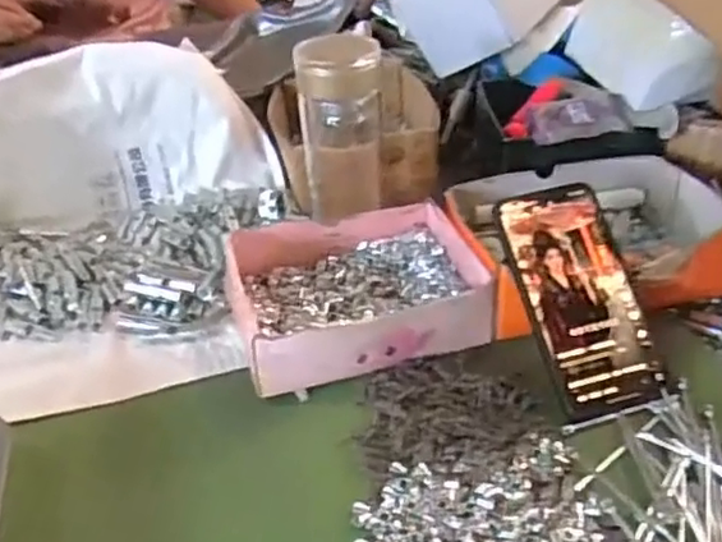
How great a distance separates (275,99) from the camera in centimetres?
76.1

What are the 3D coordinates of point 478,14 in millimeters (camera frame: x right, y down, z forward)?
(111, -242, 726)

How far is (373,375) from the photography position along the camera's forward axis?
21.16 inches

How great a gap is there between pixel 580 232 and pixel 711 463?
173 mm

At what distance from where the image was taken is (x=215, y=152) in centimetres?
76.3

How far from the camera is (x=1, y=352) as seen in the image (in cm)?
60.6

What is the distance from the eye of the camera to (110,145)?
0.750 meters

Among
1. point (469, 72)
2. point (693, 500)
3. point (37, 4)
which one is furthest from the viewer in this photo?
point (37, 4)

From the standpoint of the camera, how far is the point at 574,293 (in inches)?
20.34

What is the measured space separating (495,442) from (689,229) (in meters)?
0.271

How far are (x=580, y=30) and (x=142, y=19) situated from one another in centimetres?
93.3

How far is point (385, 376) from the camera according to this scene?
1.737ft

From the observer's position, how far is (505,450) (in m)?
0.468

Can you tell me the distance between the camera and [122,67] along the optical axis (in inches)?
28.56

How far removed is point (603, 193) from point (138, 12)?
1026mm

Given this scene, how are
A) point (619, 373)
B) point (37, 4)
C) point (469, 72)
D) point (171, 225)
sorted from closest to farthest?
point (619, 373) → point (171, 225) → point (469, 72) → point (37, 4)

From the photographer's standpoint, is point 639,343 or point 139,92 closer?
point 639,343

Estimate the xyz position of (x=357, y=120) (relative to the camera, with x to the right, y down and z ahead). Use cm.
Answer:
(-0.3, -11.6, 59.9)

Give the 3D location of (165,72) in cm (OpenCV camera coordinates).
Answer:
(-18.5, -18.8, 73.6)

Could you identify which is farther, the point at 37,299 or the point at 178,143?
the point at 178,143

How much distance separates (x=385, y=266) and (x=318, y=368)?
4.88 inches

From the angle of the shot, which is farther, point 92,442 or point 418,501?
point 92,442

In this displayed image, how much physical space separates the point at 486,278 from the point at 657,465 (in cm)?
16.6
